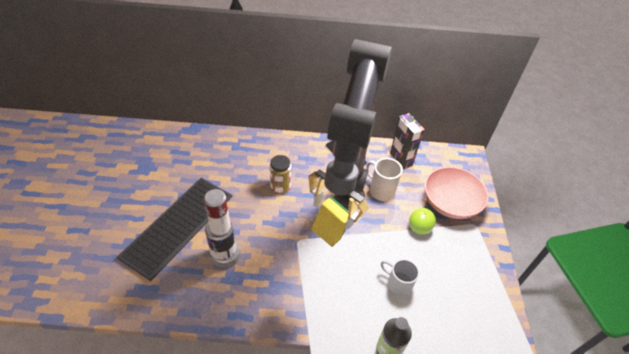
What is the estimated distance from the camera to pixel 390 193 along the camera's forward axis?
4.725 ft

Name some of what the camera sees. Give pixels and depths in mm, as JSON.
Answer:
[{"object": "jar", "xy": [280, 174], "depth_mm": 1379}, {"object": "can", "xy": [217, 211], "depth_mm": 1098}, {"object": "bowl", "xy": [455, 192], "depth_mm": 1497}]

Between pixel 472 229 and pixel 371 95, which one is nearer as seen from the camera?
pixel 371 95

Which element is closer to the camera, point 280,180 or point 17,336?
point 280,180

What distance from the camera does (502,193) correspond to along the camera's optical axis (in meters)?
2.66

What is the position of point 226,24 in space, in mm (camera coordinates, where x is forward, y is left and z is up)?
(1342, 263, 454)

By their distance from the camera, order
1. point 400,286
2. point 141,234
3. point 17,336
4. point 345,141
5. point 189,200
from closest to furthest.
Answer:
point 345,141
point 400,286
point 141,234
point 189,200
point 17,336

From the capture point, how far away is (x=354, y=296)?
124.4 cm

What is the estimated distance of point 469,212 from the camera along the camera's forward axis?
56.38 inches

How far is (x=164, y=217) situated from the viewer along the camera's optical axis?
1362 millimetres

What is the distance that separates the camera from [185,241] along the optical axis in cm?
131.4

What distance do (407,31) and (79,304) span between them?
1.19 metres

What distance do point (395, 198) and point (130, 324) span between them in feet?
2.83

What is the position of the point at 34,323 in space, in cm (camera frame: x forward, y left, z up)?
(115.3, 71.8, -37.6)

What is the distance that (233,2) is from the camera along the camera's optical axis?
2.51 metres

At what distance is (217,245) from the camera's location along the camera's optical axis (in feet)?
3.92

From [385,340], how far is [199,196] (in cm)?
72.3

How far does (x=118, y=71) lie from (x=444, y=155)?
1158 millimetres
